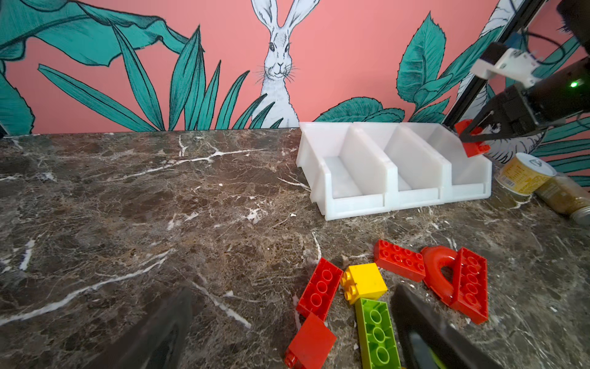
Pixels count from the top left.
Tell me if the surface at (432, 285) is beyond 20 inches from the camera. no
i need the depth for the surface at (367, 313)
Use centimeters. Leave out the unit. 23.6
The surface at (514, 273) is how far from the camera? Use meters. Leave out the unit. 0.329
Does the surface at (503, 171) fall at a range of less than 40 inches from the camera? yes
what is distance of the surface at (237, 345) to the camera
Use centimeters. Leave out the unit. 21.3
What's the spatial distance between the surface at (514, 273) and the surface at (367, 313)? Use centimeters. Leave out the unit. 28.5
